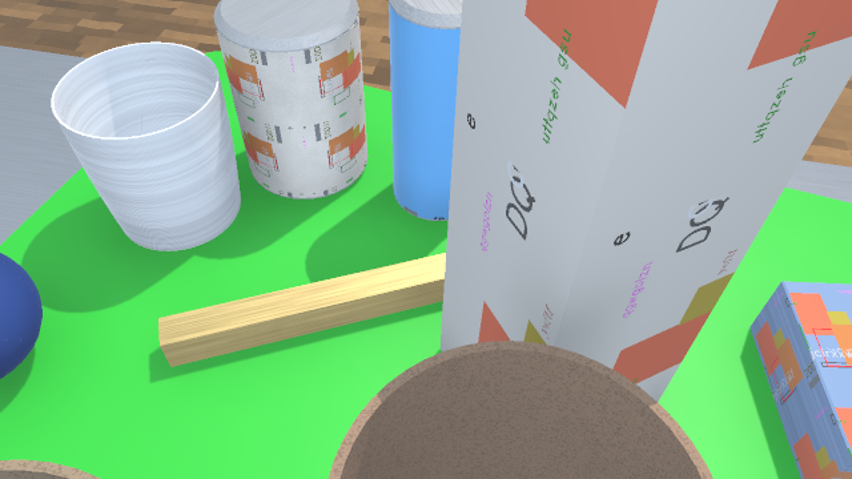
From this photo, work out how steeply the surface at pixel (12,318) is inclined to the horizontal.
75°.
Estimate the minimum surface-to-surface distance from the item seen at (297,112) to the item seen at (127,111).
6 mm.
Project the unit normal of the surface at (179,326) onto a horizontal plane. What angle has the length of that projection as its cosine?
90°.
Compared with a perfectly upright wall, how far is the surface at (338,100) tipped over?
0°.
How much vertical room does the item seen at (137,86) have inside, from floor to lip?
81 mm.
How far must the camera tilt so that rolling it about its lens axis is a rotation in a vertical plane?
49°.
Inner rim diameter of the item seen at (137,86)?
78 mm.
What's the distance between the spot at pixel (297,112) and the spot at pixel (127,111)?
107 mm.
